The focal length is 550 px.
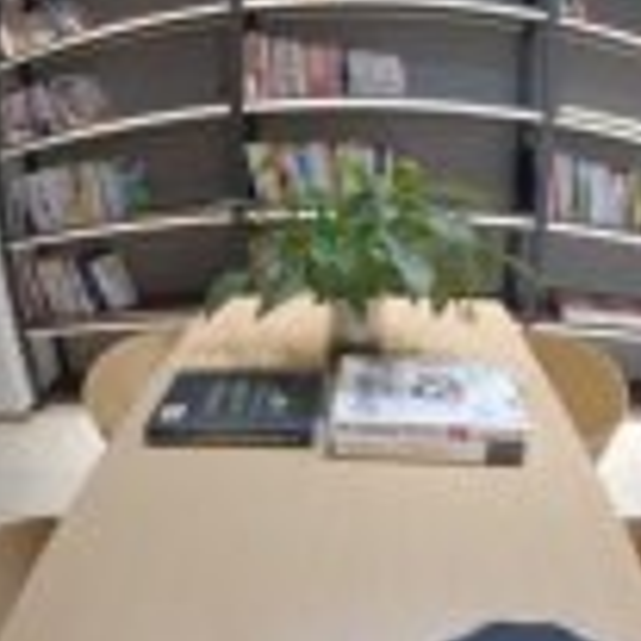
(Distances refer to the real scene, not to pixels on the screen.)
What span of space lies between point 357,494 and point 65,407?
226.8 cm

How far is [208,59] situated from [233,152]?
53.6 cm

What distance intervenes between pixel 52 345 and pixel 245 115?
1534 millimetres

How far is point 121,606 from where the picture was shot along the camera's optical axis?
0.473 meters

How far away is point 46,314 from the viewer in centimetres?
237.1

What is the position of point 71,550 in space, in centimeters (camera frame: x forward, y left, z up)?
(54.7, 29.7, -25.1)

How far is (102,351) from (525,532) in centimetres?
250.1

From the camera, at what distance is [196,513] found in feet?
2.000

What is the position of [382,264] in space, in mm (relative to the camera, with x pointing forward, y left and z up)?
(768, -86, 82)

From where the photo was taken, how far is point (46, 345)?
100.05 inches

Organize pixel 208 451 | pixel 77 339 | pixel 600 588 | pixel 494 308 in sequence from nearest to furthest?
pixel 600 588, pixel 208 451, pixel 494 308, pixel 77 339

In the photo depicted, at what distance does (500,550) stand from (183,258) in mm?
2134

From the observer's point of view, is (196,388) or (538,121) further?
(538,121)

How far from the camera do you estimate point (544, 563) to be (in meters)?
0.510

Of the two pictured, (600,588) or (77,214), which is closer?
(600,588)

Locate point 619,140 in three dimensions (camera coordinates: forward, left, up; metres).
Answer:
(2.019, -1.248, 0.864)

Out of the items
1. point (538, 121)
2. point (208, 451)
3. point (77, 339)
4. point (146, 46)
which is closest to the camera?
point (208, 451)

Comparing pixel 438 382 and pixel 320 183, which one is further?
pixel 320 183

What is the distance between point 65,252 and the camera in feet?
8.007

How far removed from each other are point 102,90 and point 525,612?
2.478m

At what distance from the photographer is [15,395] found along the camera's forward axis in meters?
2.316

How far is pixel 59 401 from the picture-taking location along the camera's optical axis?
245.9 cm

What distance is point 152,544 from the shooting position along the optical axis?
1.836 ft
